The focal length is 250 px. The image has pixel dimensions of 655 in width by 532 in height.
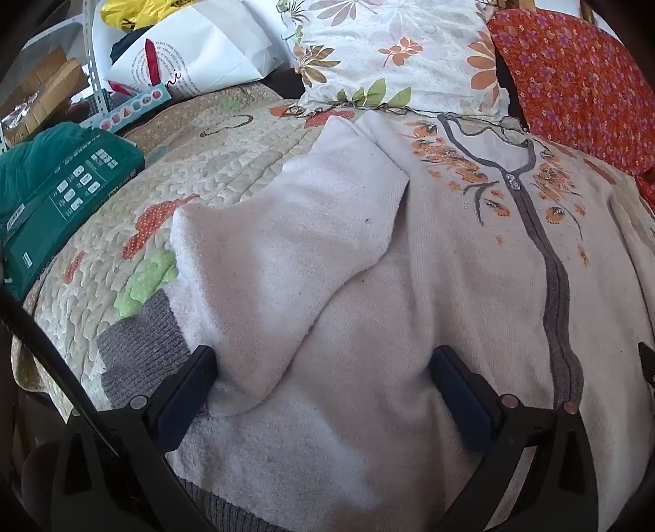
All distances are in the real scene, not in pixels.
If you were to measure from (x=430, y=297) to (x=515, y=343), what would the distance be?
0.056 meters

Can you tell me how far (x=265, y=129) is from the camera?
352 mm

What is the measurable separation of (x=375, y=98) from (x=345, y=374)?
1.451 ft

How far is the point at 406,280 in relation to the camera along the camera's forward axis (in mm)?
132

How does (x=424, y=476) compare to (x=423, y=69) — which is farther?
(x=423, y=69)

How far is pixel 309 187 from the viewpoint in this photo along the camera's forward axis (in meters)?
0.200

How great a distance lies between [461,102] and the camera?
31.9 centimetres

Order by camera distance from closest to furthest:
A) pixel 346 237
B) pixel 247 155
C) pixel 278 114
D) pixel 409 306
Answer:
pixel 409 306, pixel 346 237, pixel 247 155, pixel 278 114

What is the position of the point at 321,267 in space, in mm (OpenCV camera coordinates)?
(-1, -4, 136)

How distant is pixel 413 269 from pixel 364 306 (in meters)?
0.036

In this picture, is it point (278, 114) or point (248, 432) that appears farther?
point (278, 114)

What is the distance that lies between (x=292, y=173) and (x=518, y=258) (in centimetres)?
20.6

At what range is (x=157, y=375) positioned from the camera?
0.102m

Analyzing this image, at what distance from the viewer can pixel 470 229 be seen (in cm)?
16.0

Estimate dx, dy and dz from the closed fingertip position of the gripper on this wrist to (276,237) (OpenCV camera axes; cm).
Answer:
(-3.0, -5.8, 2.5)

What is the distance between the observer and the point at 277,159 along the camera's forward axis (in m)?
0.276

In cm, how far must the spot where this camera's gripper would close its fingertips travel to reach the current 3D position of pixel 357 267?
4.3

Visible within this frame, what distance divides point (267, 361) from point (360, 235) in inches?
3.68

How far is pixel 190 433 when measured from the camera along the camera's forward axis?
8.7cm

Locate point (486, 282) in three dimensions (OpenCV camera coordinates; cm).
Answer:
(9.7, 0.5, 12.8)

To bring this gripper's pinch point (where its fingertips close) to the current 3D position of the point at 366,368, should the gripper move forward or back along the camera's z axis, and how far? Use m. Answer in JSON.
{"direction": "back", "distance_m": 0.025}

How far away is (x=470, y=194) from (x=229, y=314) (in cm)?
21.4

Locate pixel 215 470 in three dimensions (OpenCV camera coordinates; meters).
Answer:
(-0.047, 0.085, 0.077)

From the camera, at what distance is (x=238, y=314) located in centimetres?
11.7

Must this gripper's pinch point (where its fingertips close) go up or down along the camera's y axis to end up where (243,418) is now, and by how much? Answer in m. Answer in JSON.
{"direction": "down", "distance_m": 0.029}

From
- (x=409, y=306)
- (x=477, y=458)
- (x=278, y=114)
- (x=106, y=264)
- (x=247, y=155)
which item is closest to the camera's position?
(x=477, y=458)

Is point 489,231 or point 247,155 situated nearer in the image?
point 489,231
